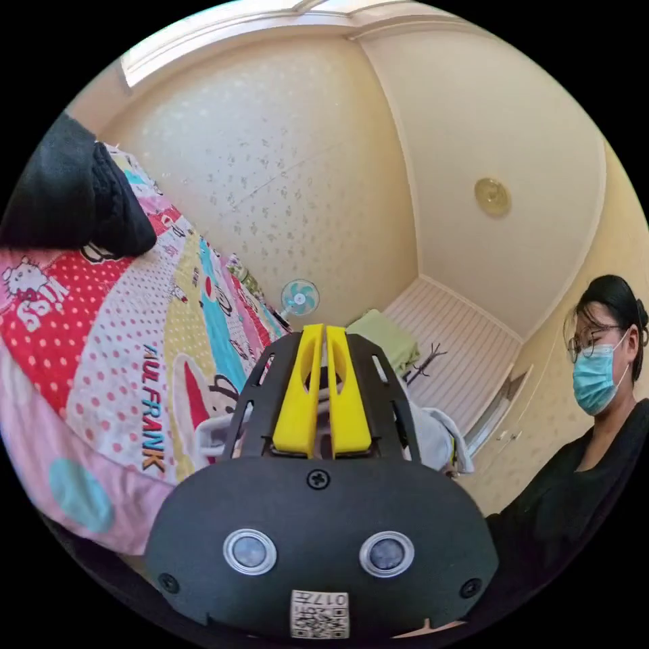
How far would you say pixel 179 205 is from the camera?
1145 mm

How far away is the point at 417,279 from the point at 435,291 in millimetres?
502

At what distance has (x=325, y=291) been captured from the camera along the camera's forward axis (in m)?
2.750

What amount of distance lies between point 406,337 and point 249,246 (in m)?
2.685

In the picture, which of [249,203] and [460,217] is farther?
[460,217]

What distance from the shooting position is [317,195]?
1.824 metres

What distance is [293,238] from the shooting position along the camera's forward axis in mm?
2009

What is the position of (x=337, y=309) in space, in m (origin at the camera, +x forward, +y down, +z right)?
(3.122, -0.360, 0.155)

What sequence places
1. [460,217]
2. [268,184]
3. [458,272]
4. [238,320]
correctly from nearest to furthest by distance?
1. [238,320]
2. [268,184]
3. [460,217]
4. [458,272]

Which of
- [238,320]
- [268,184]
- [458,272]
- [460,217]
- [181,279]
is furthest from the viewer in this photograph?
[458,272]

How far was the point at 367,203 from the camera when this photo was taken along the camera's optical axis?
2.224m

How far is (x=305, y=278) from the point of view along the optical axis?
2424mm

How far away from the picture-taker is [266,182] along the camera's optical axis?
1.470m

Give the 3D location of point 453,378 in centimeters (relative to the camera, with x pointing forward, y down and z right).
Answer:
(274.9, 78.6, 209.5)

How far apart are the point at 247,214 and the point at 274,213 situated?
280 mm

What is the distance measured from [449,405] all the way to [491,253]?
248.7 centimetres

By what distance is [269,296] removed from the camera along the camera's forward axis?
2.266 m

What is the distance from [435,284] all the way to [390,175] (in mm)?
2442

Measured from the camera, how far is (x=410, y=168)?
2.111 m

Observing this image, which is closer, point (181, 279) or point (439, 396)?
point (181, 279)

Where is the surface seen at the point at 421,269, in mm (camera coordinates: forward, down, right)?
(3714, -1345, 2010)

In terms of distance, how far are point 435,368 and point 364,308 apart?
1661mm
